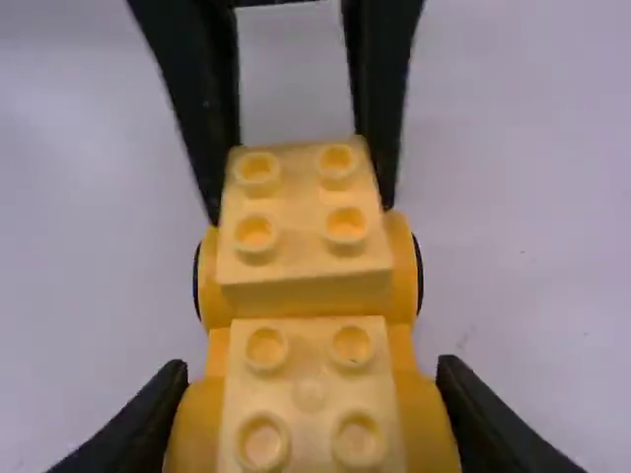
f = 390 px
Compared with the fingertips, the square yellow plastic block seen at <301, 188> sits off to the side by 0.4 cm left.
The distance between the lens and the square yellow plastic block seen at <301, 188> is 8.3 cm.
